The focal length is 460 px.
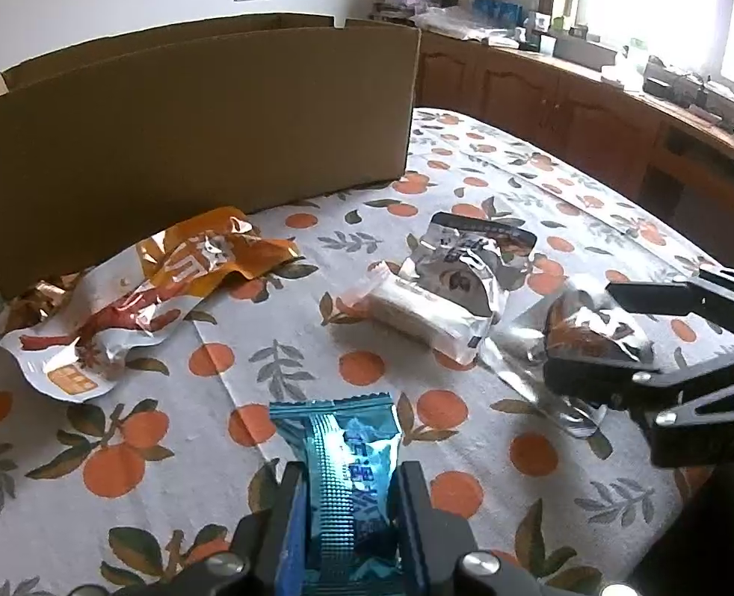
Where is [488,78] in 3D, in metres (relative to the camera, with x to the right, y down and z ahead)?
(0.462, -0.855, 1.583)

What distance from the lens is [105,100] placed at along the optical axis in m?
0.198

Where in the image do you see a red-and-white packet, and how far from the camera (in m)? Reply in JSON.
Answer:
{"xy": [76, 356], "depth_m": 0.174}

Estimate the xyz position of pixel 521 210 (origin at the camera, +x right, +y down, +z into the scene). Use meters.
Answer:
(0.117, -0.069, 0.335)

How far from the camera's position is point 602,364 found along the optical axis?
0.166 meters

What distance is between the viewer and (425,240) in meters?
0.277

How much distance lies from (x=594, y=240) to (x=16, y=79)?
524 millimetres

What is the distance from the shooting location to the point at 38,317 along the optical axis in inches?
7.35

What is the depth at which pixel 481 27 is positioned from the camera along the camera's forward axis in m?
1.621

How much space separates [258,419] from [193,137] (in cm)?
17.0

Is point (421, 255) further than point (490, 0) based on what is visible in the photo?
No

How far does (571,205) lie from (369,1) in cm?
217.6

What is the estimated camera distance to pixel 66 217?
0.725ft

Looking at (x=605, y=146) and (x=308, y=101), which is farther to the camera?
(x=605, y=146)

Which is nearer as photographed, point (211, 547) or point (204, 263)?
point (211, 547)

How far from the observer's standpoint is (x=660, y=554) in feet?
0.420

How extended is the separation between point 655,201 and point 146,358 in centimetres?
151.2

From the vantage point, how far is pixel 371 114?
1.002ft
